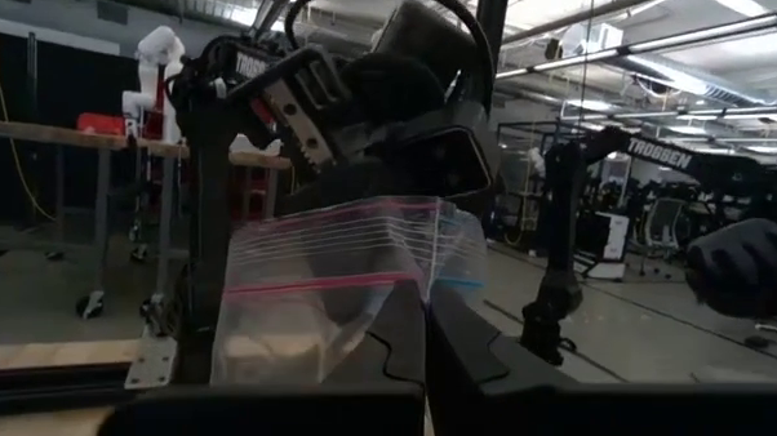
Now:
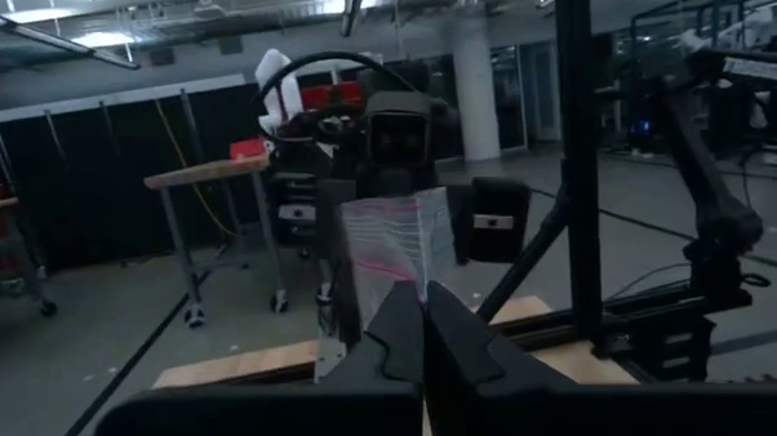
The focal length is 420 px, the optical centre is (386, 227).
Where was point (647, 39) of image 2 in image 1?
[504, 147]
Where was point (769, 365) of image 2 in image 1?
hidden
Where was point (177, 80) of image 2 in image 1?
[27, 22]
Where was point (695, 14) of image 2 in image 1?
[540, 138]
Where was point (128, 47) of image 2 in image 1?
out of view
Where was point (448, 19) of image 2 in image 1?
hidden
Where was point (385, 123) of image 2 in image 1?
moved
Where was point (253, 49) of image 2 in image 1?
[140, 25]
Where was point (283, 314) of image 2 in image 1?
[92, 319]
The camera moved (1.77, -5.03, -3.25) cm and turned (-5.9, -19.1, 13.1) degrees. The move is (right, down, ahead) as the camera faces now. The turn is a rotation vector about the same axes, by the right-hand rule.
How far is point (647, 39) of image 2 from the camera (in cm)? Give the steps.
Same point in image 1: (504, 147)
Lens distortion: small
Corrected for the turn = (504, 147) rotated by (5.9, 19.1, -13.1) degrees = (650, 36)
Parallax in x = 650 − 647 = 3 px, too small to triangulate
Estimated depth ≈ 472.4 cm
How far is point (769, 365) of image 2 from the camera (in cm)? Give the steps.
Same point in image 1: hidden, so can't triangulate
Estimated depth ≈ 160.9 cm
